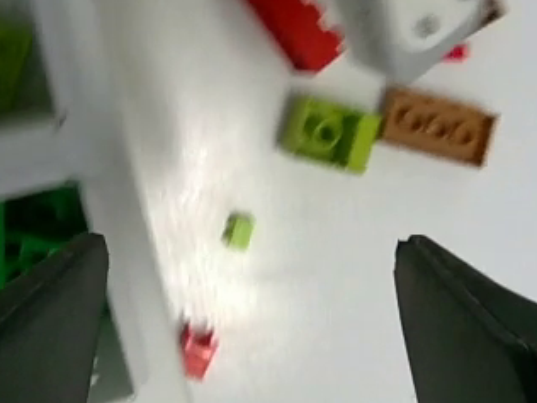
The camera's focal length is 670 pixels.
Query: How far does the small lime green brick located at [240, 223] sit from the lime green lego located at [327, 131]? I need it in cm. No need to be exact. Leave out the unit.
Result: 6
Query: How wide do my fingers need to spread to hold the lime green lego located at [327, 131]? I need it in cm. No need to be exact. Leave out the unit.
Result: 3
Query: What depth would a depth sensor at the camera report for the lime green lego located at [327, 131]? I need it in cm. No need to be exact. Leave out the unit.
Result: 34
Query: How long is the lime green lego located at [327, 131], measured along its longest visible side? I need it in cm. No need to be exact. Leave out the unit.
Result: 5
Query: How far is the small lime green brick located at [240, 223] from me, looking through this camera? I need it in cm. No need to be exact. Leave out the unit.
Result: 35
